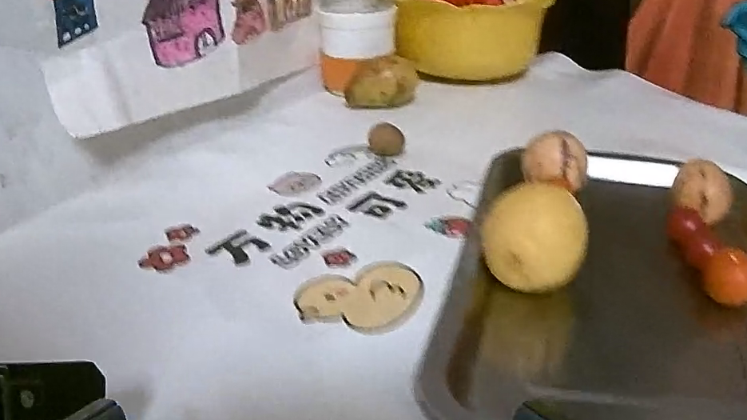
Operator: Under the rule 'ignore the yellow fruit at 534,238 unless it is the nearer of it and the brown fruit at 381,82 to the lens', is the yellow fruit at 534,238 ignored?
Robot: no
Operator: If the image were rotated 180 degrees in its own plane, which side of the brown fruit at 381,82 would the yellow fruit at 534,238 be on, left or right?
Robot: left
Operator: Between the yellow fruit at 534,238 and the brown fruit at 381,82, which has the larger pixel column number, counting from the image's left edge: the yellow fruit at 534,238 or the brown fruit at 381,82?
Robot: the yellow fruit
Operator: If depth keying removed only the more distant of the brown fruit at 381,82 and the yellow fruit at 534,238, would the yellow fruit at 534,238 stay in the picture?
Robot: yes
